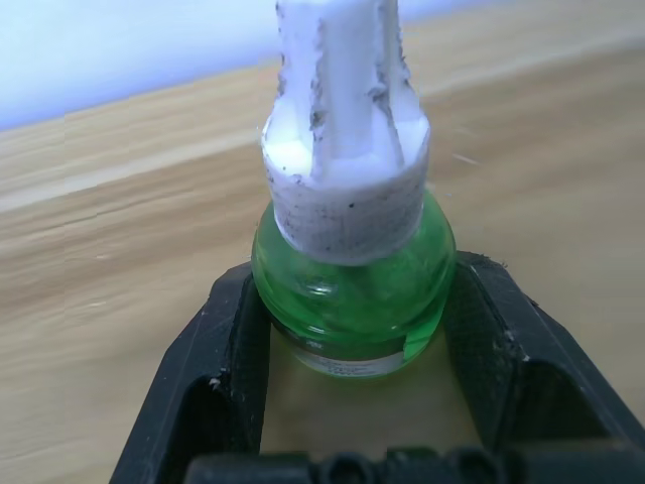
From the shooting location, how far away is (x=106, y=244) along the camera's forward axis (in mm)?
139

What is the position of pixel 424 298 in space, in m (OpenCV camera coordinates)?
(0.019, 0.011, 0.073)

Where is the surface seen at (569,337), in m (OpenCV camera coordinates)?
(0.040, 0.016, 0.063)

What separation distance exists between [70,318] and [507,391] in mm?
121

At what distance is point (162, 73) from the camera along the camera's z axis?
8.37 inches

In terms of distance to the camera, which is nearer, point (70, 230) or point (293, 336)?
point (293, 336)

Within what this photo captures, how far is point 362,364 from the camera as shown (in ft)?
0.256

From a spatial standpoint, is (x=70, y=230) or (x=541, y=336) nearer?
(x=541, y=336)

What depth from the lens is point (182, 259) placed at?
130 mm

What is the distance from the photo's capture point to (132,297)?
0.122m

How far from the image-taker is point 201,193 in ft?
0.497

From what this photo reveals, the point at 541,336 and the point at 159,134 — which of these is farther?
the point at 159,134

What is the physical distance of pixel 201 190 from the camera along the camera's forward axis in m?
0.153

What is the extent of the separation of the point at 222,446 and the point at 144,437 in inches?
0.56

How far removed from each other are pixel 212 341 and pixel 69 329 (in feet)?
0.257

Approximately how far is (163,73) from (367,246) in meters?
0.201

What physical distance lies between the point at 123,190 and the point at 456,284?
13.6 centimetres

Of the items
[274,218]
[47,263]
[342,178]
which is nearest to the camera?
[342,178]

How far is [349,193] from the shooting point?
5.4 cm

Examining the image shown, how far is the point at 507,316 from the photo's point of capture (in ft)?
0.214

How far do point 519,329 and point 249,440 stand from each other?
48 mm

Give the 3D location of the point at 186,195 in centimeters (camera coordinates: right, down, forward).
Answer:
(-5.2, -1.7, 15.2)

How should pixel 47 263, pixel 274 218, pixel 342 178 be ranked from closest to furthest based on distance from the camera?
1. pixel 342 178
2. pixel 274 218
3. pixel 47 263
